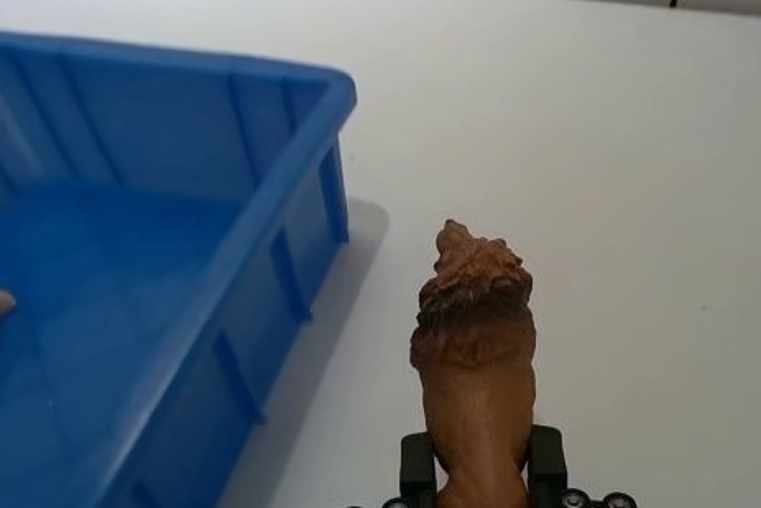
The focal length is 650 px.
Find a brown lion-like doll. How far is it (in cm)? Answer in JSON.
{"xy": [474, 369], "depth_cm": 15.9}
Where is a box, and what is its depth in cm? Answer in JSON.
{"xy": [293, 188], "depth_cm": 20.8}
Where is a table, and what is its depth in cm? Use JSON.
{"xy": [728, 221], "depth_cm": 30.3}
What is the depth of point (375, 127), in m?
0.351
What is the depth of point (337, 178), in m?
0.258
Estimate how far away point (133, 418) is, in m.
0.148
